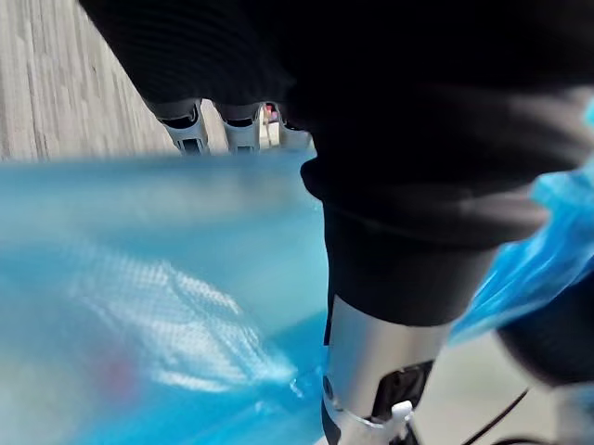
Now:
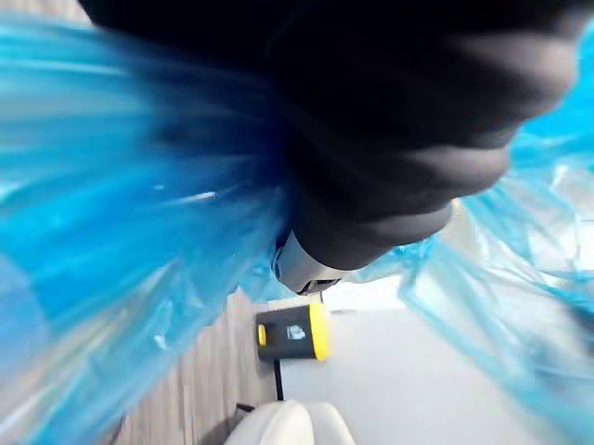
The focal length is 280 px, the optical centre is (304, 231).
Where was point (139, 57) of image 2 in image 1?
moved
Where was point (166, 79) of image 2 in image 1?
moved
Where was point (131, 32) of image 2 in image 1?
moved
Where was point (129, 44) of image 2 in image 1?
moved
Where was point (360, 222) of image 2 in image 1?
on the gripper
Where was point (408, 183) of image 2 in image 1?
on the gripper
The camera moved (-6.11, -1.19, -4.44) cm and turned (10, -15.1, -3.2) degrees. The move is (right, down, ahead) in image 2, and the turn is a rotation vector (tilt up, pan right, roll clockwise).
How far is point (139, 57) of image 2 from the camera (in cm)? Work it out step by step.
Match in image 1: it moved, so can't triangulate
Depth by eye ≈ 8.1 cm
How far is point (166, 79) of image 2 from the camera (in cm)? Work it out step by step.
Match in image 1: it moved, so can't triangulate
Depth by eye ≈ 8.6 cm
